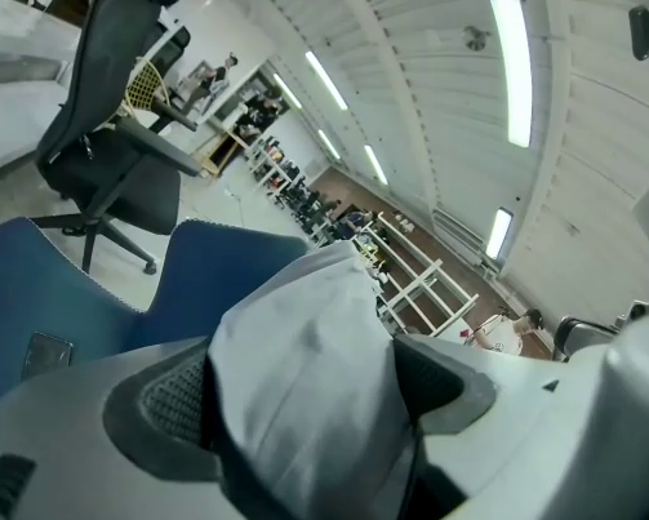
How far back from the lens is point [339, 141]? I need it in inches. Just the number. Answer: 178.6
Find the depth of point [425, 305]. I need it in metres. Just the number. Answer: 3.713
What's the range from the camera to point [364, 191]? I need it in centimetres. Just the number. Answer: 479.3
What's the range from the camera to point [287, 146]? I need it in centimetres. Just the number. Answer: 427.8
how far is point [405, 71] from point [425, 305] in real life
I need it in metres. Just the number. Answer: 3.945
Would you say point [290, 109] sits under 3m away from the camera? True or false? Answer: false
